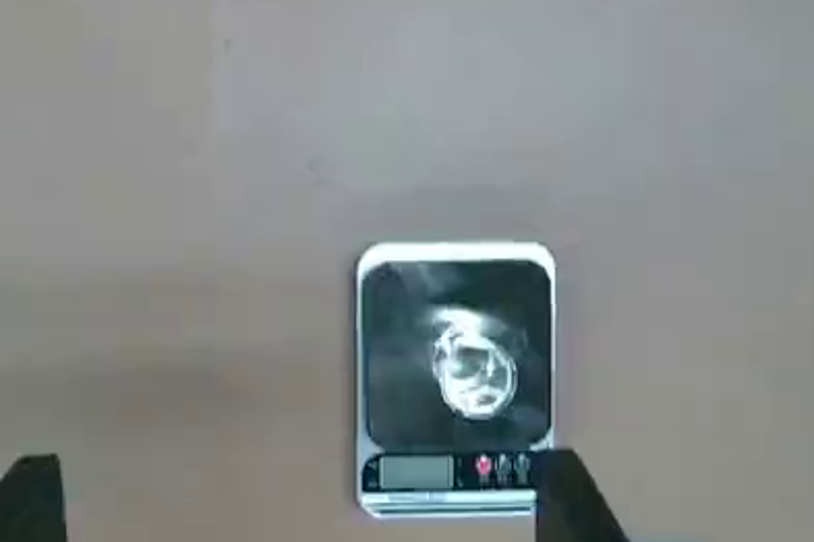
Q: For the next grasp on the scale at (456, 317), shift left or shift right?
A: right
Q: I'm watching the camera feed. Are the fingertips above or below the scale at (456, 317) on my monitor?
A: below
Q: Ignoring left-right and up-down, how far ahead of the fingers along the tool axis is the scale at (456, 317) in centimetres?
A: 42.5
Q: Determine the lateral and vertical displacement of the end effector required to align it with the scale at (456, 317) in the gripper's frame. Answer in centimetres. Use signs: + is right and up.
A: [8.5, -10.0]
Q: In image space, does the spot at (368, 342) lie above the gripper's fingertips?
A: yes
